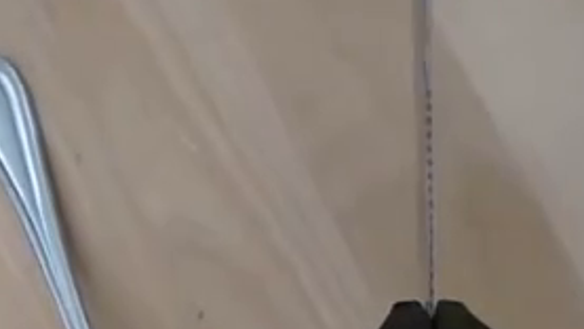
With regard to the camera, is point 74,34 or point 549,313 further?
point 74,34

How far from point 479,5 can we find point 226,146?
73 mm

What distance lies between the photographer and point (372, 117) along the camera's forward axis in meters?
0.171

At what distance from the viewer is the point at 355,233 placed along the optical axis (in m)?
0.171

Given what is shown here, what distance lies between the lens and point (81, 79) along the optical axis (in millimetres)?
195

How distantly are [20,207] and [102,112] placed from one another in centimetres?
3.6

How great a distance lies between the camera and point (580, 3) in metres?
0.157

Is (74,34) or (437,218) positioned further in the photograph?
(74,34)

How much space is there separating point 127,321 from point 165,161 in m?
0.045

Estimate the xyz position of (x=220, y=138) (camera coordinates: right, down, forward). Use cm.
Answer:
(-1.8, -0.7, 18.3)

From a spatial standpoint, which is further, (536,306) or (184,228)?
(184,228)

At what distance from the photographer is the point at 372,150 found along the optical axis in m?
0.171

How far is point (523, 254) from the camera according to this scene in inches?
6.26

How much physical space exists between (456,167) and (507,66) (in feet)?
0.089

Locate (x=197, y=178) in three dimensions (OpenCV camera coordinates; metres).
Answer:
(-0.024, 0.004, 0.184)

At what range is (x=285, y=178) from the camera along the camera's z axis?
177 millimetres

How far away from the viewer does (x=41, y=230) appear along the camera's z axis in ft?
0.645

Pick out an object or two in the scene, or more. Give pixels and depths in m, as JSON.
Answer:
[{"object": "table knife", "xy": [422, 76], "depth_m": 0.167}]
